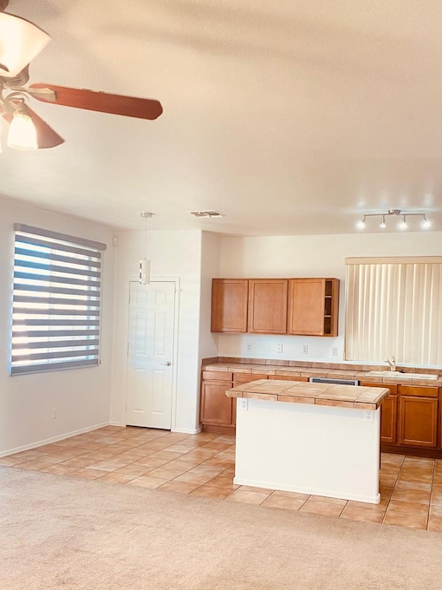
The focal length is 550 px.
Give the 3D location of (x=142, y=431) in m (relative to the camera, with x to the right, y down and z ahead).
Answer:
(-1.01, 1.77, 7.07)

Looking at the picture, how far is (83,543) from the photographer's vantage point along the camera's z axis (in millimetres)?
3518

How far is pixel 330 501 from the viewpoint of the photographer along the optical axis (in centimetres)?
445

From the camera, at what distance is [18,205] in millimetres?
5824

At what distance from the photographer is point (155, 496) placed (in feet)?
14.7

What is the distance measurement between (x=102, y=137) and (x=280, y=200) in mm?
2133

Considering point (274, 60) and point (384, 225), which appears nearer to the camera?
point (274, 60)

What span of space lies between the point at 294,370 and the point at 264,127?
4091mm

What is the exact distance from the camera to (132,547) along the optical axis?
11.4 feet

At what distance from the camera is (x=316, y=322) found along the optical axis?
6789 millimetres

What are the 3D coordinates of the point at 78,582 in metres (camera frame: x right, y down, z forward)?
(-0.79, 1.59, 3.00)

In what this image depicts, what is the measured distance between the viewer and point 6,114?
2271 mm

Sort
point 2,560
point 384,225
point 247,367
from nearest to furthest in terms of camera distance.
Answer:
point 2,560, point 384,225, point 247,367

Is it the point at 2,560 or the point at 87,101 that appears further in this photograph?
the point at 2,560

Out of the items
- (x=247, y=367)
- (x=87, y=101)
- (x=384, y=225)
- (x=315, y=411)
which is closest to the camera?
(x=87, y=101)

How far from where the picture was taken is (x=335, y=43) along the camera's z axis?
7.51 feet

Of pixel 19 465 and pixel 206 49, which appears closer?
pixel 206 49

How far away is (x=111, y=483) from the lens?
4.80 metres

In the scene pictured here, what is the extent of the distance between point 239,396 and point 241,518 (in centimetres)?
107

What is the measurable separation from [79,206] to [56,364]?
183 centimetres

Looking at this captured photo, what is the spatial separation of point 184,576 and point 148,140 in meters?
2.67

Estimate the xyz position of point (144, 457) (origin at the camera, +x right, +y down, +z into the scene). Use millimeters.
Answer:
(-805, 1707, 5729)

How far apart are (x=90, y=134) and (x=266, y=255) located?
4201mm
